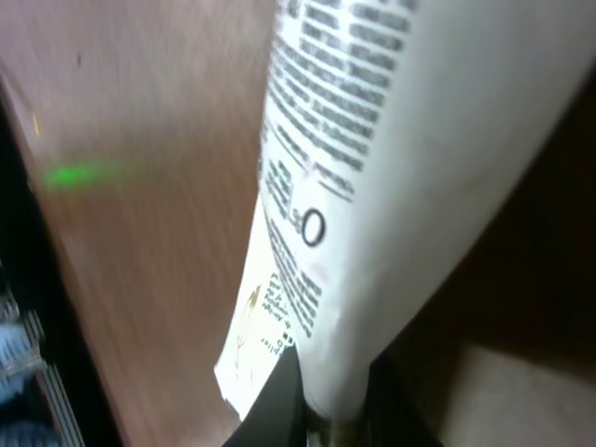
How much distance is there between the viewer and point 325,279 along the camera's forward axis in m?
0.071

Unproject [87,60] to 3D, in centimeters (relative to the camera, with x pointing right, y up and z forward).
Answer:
(-10.3, 8.1, 20.6)

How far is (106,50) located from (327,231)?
17.1 cm

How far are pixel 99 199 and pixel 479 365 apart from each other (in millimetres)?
210

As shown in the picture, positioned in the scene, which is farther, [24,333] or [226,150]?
[24,333]

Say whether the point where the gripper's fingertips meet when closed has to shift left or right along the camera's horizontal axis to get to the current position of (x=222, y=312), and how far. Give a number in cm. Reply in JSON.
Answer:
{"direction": "left", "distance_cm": 3.8}

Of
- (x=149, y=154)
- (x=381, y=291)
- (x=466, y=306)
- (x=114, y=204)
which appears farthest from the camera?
(x=114, y=204)

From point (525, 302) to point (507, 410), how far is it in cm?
2.8

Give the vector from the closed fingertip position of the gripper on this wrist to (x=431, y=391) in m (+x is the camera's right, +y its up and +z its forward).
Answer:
(0.028, -0.010, 0.009)

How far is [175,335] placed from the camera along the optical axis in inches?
7.92

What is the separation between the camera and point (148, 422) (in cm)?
25.1

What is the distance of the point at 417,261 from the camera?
6.8 cm

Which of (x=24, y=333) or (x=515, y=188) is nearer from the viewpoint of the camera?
(x=515, y=188)

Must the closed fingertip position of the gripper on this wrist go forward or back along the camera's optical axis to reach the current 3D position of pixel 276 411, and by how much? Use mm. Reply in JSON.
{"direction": "back", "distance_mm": 30}

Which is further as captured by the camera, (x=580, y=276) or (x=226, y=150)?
(x=226, y=150)

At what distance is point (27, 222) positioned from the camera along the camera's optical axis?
1.029 ft

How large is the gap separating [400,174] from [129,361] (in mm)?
240

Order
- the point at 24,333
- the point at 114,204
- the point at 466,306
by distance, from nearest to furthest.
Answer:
1. the point at 466,306
2. the point at 114,204
3. the point at 24,333

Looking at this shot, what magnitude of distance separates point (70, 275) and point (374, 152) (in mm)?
291

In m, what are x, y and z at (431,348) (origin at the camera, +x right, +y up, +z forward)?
(0.035, -0.032, 0.101)

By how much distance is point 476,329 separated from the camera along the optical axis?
9.2 centimetres

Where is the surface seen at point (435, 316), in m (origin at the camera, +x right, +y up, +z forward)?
(0.035, -0.023, 0.099)

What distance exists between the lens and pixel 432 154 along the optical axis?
6.0cm

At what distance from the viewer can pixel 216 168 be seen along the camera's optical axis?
15.0 centimetres

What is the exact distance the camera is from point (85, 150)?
231mm

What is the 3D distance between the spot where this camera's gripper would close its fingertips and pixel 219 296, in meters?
0.082

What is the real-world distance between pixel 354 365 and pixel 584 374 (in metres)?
0.049
